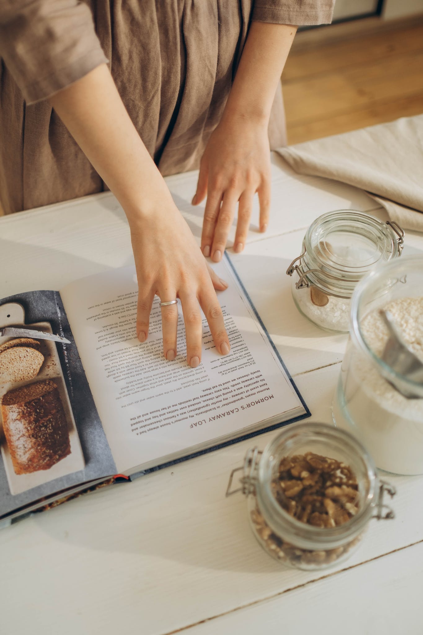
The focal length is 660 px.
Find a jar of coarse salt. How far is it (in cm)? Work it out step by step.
Location: (340, 263)
Opposite edges: (303, 313), (373, 216)
Size in pixels = √((373 − 303)² + (313 − 216)²) = 120 px
Real size ≈ 11.1 cm
Distance from the camera = focal length × real size / size in pixels = 660 × 11.1 / 120 = 61.0 cm
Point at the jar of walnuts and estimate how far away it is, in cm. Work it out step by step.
Location: (311, 495)
Opposite edges: (230, 480), (392, 512)
Size in pixels = √((392 − 230)² + (512 − 480)²) = 165 px
Real size ≈ 12.2 cm
Distance from the camera = focal length × real size / size in pixels = 660 × 12.2 / 165 = 48.8 cm
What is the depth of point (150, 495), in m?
0.551
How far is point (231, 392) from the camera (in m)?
0.592
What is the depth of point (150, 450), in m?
0.561
